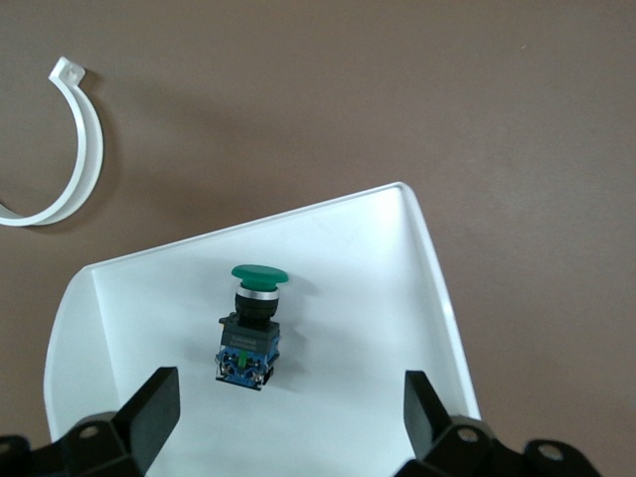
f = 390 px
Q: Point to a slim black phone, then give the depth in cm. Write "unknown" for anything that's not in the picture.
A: unknown
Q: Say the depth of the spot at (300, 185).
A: The picture puts the spot at (300, 185) at a depth of 34.6 centimeters.
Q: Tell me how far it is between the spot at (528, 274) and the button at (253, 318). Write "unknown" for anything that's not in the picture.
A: Going straight from the spot at (528, 274) to the button at (253, 318) covers 22.7 centimeters.
